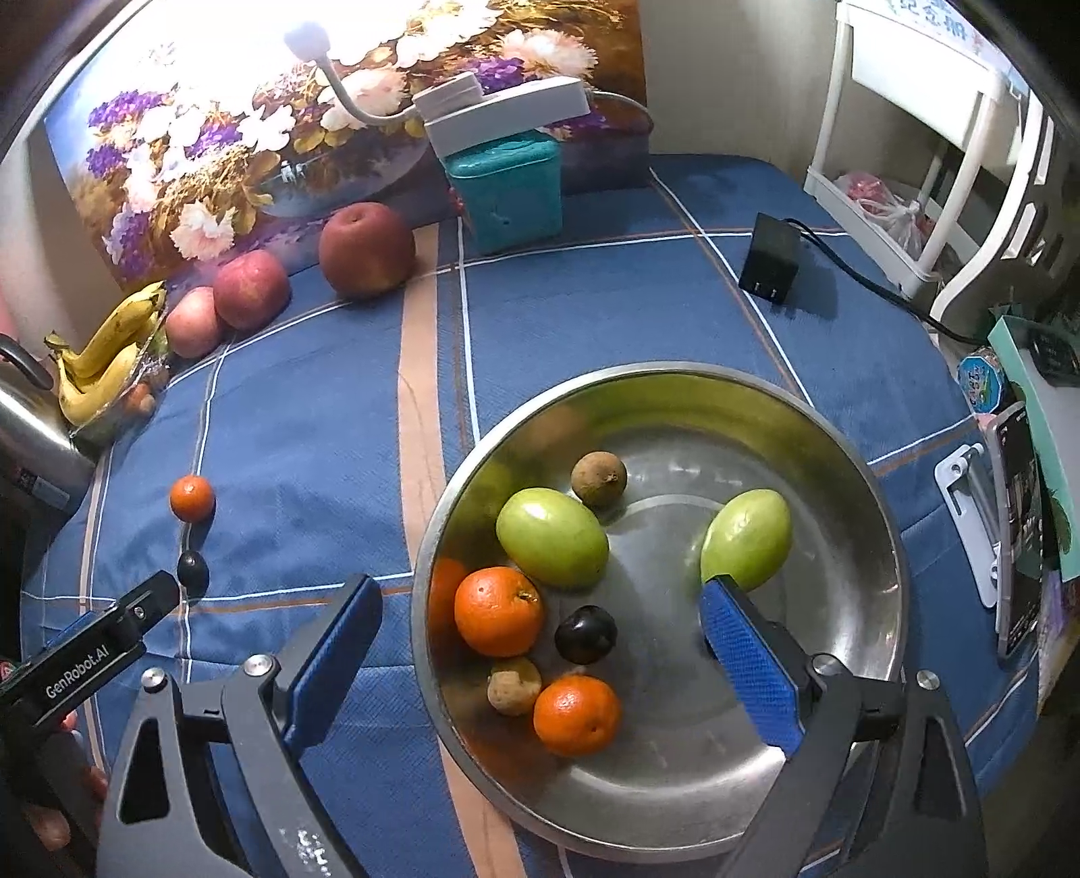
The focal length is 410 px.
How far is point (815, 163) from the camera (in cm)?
33.1
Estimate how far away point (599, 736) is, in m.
0.14
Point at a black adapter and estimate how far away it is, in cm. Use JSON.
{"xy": [770, 266], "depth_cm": 22.8}
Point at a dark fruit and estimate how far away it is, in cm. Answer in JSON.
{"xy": [586, 635], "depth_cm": 16.0}
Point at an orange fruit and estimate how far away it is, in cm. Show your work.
Position in the image: (497, 605)
Opposite edges: (453, 612), (543, 612)
Apparent span = 543 − 453 = 90 px
Real span ≈ 3.7 cm
Distance = focal length × real span / apparent span = 410 × 3.7 / 90 = 16.9 cm
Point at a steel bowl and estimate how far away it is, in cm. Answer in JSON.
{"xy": [684, 775], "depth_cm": 14.4}
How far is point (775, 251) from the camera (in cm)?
22.2
